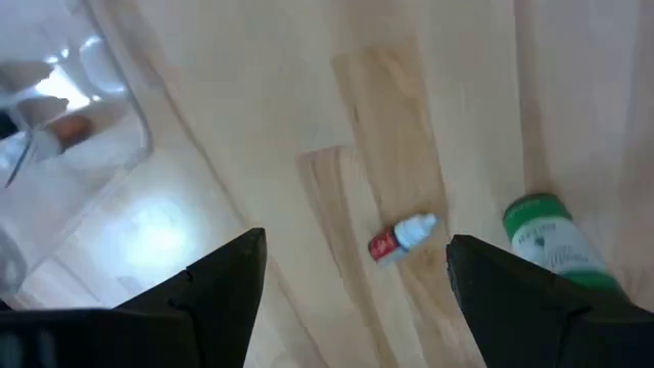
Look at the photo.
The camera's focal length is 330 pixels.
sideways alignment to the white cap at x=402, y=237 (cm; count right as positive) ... 3
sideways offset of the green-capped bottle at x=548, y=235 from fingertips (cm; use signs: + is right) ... 10
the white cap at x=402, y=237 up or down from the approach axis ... down
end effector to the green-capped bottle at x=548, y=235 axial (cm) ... 5
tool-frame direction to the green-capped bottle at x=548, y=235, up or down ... down
